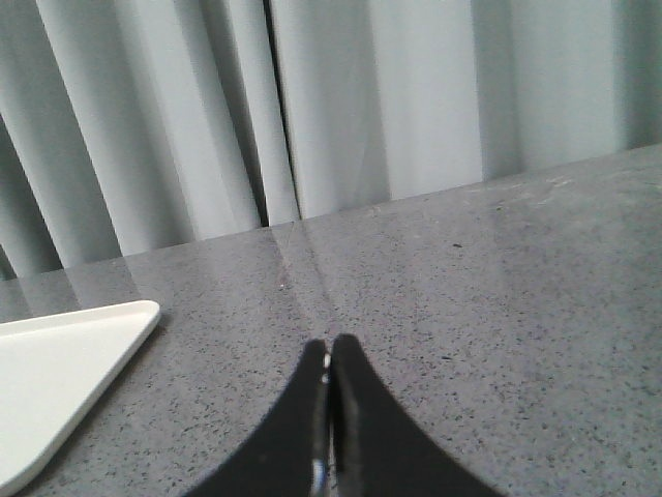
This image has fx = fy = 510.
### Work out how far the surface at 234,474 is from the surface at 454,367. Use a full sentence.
The distance from the surface at 234,474 to the surface at 454,367 is 248 mm.

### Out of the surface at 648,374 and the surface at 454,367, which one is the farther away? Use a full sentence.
In terms of distance to the camera, between the surface at 648,374 and the surface at 454,367 the larger belongs to the surface at 454,367.

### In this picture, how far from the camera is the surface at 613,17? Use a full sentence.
The distance from the camera to the surface at 613,17 is 574 mm.

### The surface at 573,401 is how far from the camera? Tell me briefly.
The surface at 573,401 is at a depth of 248 mm.

